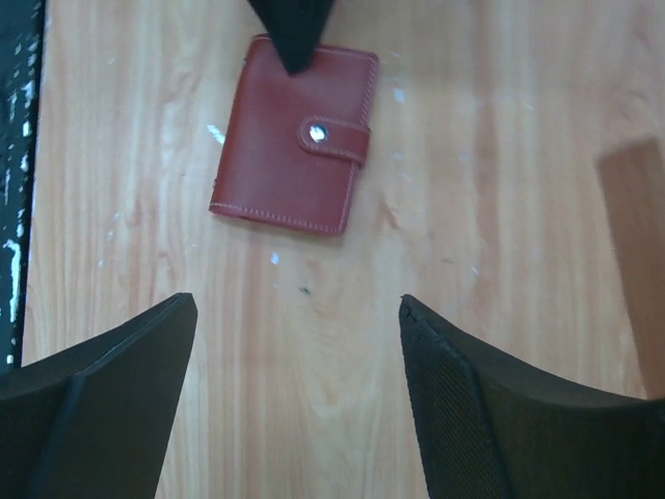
Looking through the camera, the card holder at column 293, row 145 is about 24.2 cm away.
The range offset of pixel column 403, row 378 beyond pixel column 139, row 350 is 15.8 cm.
Relative to the camera, pixel column 454, row 201 sits at a depth of 27.4 cm.
The distance of the card holder at column 293, row 145 from pixel column 275, row 276 is about 7.4 cm.
The distance from the camera to pixel column 198, row 237 comes out to 25.2 cm.
